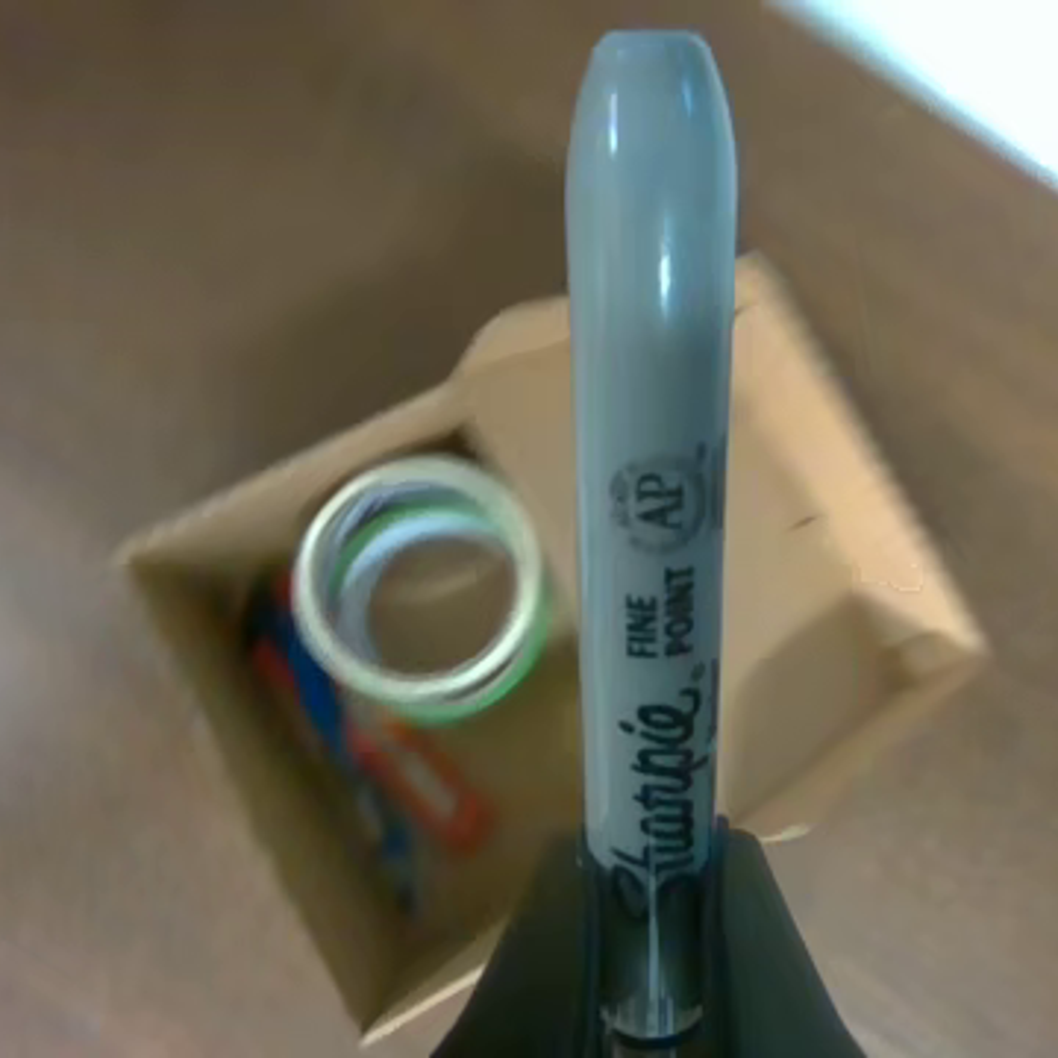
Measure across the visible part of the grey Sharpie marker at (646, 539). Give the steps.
True size ≈ 1.0 cm
Opposite edges: (580, 539), (721, 539)
Apparent size = 721 - 580 = 141 px
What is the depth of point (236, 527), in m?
0.358
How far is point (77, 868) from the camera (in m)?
0.404
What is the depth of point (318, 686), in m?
0.417
